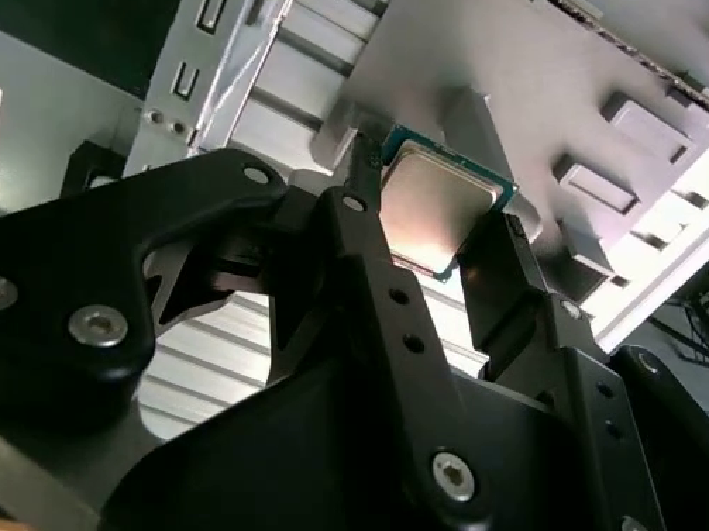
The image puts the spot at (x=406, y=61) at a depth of 316 mm.
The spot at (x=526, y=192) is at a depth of 361 mm.
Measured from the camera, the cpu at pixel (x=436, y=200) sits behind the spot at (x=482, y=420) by 68 mm.
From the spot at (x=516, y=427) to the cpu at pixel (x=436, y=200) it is 79 mm.
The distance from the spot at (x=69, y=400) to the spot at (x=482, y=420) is 54 mm.
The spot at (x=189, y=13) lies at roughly 151 mm from the camera.
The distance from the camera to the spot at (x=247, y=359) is 477 mm.
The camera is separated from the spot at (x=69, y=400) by 64 mm.
